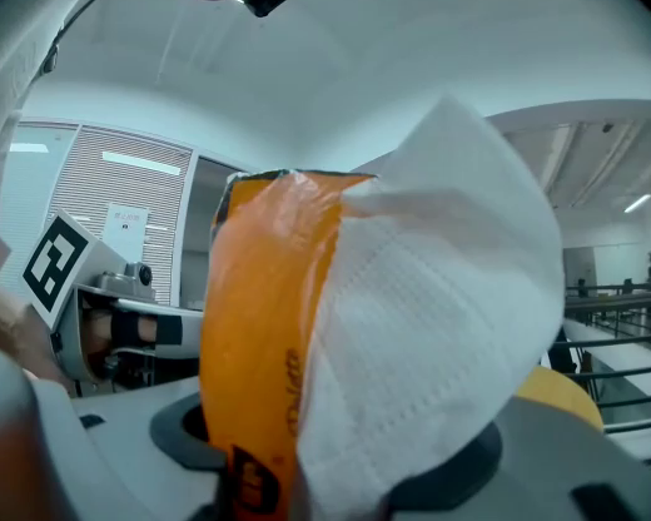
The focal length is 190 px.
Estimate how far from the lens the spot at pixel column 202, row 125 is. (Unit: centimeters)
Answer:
That's 147.9 centimeters.
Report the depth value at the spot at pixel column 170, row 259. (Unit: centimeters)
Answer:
About 119.5 centimeters from the camera.
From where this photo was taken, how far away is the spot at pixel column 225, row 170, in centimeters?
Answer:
It's 174.5 centimeters away.
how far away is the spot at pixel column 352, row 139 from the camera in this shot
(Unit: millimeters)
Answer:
The depth is 1615 millimeters.
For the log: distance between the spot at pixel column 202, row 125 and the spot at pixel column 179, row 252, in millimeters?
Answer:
~1302 millimeters
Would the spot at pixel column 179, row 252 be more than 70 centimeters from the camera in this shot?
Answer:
Yes
